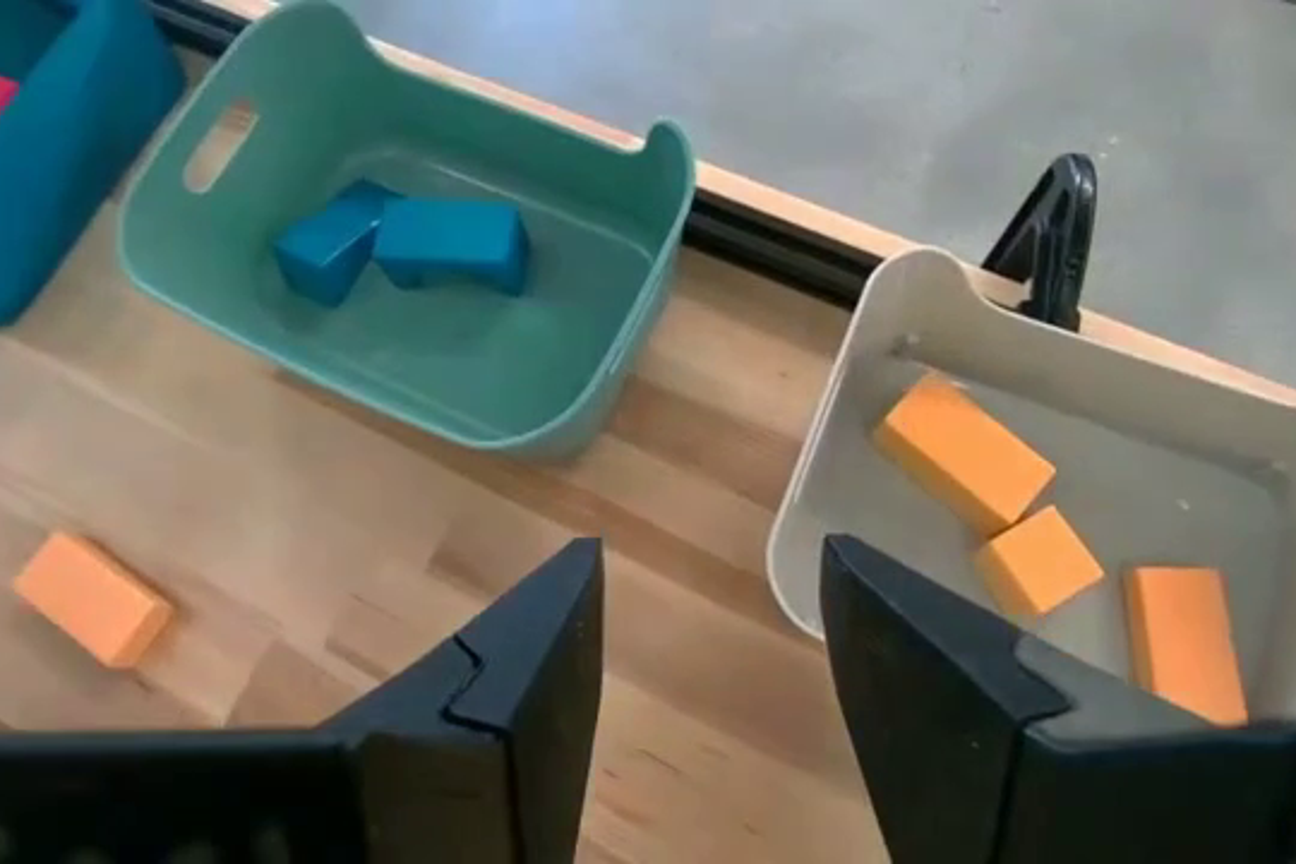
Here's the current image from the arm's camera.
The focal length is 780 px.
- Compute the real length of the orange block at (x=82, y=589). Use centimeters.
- It comes to about 6.4 cm.
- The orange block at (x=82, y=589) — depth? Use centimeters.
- It's 32.3 cm away.
